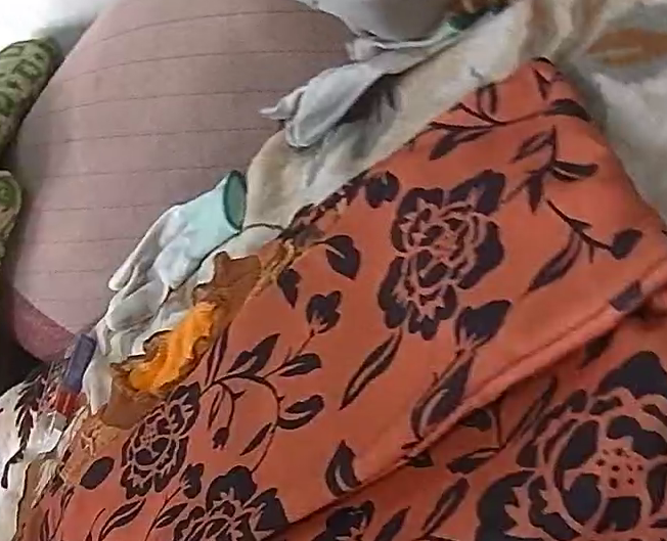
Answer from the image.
please estimate depth for the spot at (556, 175)
(in centimetres) Just the number.
22.6
Distance of the spot at (349, 182) from the lens (centimetres)? Just the number.
35.8
whats closer to the camera the spot at (638, 455) or the spot at (451, 78)
spot at (638, 455)
The spot at (389, 508): less than 30 cm from camera? (Y/N)
Y
